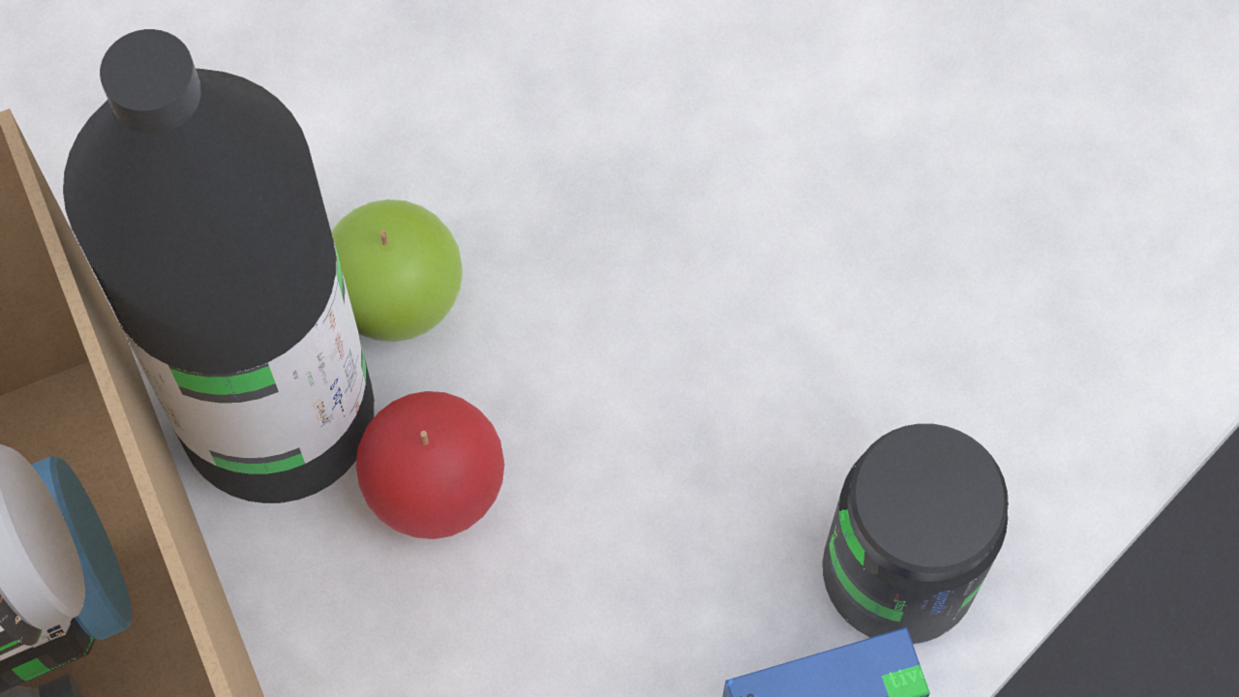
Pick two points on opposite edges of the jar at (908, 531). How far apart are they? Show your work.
Actual size ≈ 6.6 cm
Edge pixels: (835, 510), (995, 556)
Size in the image = √((995 − 835)² + (556 − 510)²) = 166 px
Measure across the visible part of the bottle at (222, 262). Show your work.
Actual size ≈ 8.6 cm
Edge pixels: (116, 316), (326, 210)
Size in the image = √((326 − 116)² + (316 − 210)²) = 235 px
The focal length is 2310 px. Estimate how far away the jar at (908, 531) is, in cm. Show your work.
Depth = focal length × actual size / size in the image = 2310 × 6.6 / 166 = 91.8 cm
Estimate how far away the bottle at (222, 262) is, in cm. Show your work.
Depth = focal length × actual size / size in the image = 2310 × 8.6 / 235 = 84.5 cm
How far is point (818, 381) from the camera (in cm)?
103.7
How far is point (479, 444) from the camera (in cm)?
97.0
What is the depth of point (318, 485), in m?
1.010
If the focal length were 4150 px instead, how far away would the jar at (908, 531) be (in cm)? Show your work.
Depth = focal length × actual size / size in the image = 4150 × 6.6 / 166 = 165.0 cm
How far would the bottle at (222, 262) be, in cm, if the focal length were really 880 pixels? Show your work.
Depth = focal length × actual size / size in the image = 880 × 8.6 / 235 = 32.2 cm
